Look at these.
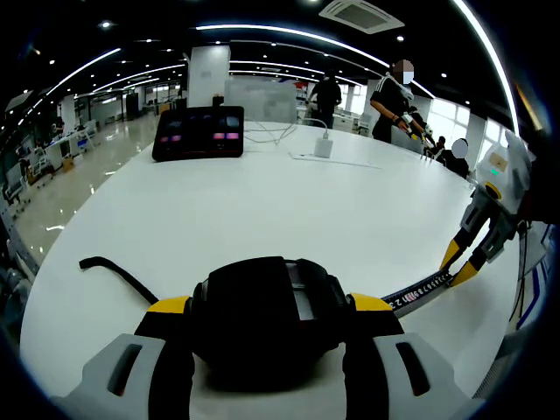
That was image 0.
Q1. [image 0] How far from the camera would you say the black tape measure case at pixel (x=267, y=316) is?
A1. About 6.2 centimetres

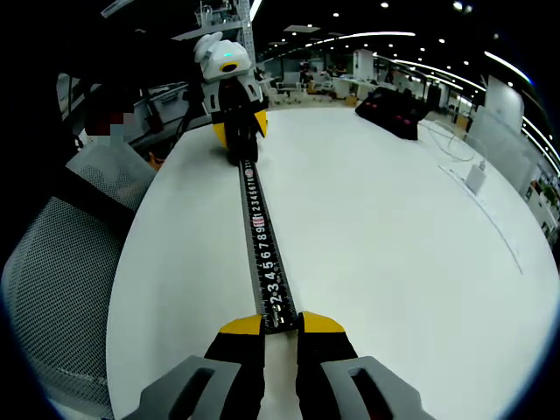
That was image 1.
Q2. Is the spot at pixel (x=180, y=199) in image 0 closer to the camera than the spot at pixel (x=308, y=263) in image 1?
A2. No

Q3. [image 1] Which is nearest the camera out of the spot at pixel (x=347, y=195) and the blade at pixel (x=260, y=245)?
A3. The blade at pixel (x=260, y=245)

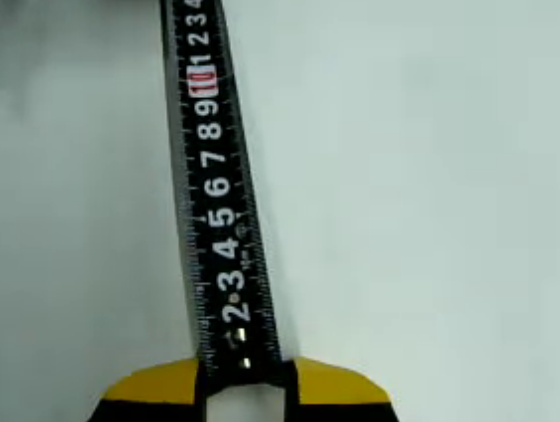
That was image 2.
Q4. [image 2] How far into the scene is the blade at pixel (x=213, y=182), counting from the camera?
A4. About 12.5 centimetres

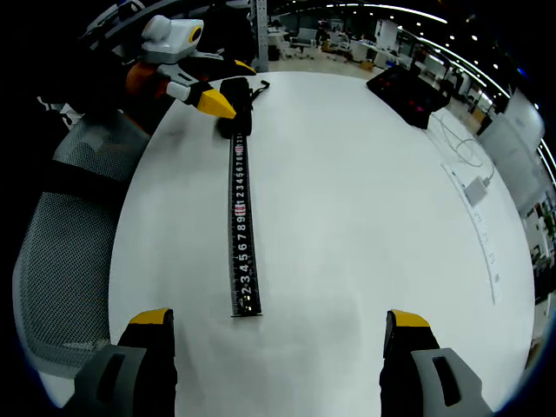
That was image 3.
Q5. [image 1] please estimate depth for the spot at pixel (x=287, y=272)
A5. About 15.0 centimetres

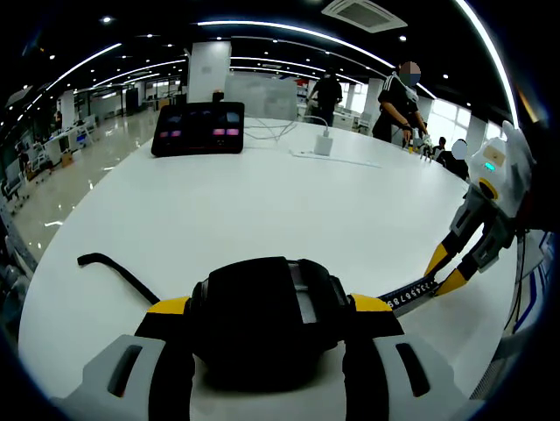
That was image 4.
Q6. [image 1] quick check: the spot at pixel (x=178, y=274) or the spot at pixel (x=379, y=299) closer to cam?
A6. The spot at pixel (x=379, y=299)

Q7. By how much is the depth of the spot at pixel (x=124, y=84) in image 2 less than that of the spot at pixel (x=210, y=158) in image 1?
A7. 15.8 centimetres

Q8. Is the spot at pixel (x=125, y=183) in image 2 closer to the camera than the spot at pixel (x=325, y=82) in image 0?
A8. Yes

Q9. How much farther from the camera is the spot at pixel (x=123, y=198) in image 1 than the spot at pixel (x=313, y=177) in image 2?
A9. 8.4 centimetres

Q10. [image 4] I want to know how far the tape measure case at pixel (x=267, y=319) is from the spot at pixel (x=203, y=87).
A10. About 527.5 centimetres

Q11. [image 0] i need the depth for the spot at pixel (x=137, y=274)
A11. About 14.5 centimetres

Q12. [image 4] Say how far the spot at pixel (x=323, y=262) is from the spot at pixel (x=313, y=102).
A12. About 292.5 centimetres

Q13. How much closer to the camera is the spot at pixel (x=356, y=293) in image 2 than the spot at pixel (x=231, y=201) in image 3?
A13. 4.8 centimetres

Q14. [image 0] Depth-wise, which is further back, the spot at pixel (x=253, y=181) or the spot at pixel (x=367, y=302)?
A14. The spot at pixel (x=253, y=181)

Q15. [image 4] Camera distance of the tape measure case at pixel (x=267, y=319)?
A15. About 6.1 centimetres

